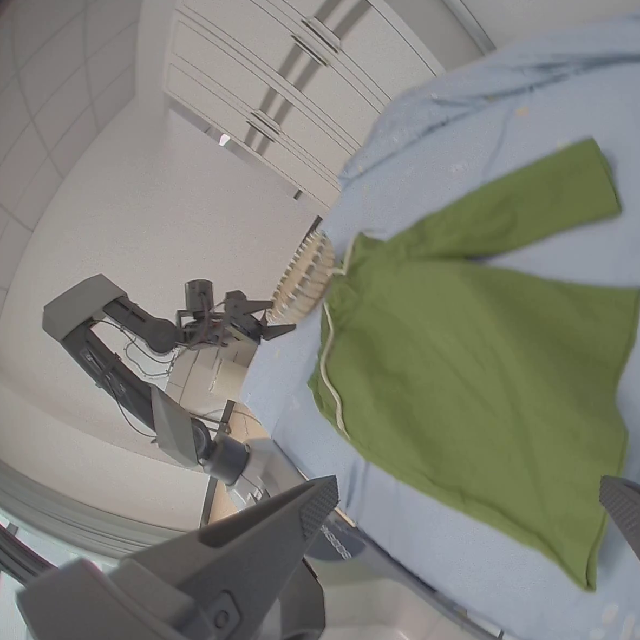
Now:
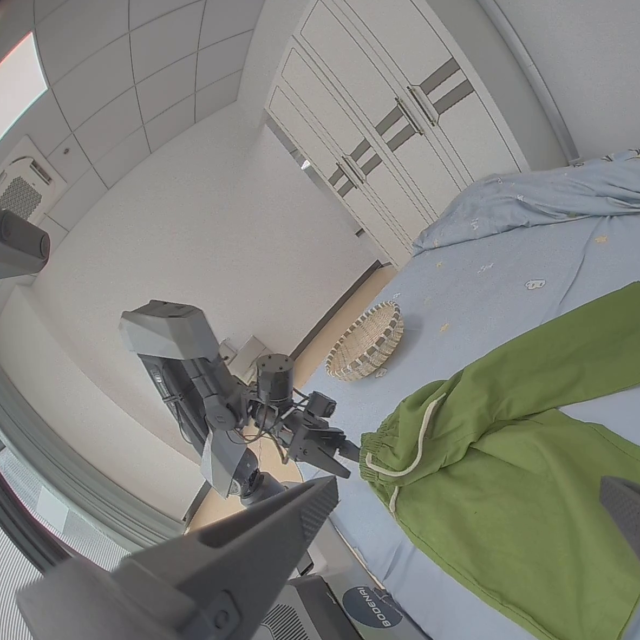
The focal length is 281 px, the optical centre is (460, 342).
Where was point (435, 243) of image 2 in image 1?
[359, 170]
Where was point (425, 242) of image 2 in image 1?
[350, 172]
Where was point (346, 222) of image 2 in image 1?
[281, 187]
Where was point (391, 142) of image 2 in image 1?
[297, 82]
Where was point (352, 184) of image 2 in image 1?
[268, 139]
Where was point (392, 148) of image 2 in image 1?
[300, 88]
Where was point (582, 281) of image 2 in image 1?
[504, 149]
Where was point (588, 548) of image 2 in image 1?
[539, 397]
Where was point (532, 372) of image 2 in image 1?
[452, 235]
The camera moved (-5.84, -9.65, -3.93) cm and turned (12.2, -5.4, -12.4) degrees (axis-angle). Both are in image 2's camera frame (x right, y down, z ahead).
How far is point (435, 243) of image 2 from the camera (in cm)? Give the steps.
Same point in image 1: (359, 170)
Lens distortion: too large to triangulate
Estimated depth ≈ 117.4 cm
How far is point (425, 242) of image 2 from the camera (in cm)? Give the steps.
Same point in image 1: (350, 172)
Lens distortion: too large to triangulate
Estimated depth ≈ 122.0 cm
